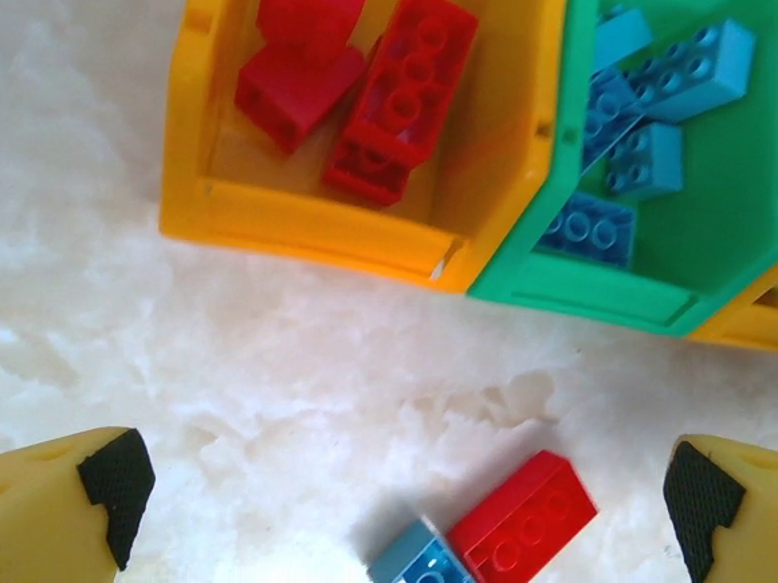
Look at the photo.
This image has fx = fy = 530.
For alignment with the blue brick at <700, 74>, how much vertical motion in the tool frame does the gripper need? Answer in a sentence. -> That's 4.6cm up, gripper frame.
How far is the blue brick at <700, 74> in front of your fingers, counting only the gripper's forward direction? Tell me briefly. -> 18.1cm ahead.
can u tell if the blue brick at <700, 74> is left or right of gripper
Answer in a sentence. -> It's right for the blue brick at <700, 74>.
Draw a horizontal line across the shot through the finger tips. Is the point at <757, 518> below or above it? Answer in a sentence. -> The point at <757, 518> appears below the finger tips in the shot.
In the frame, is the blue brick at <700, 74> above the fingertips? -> Yes.
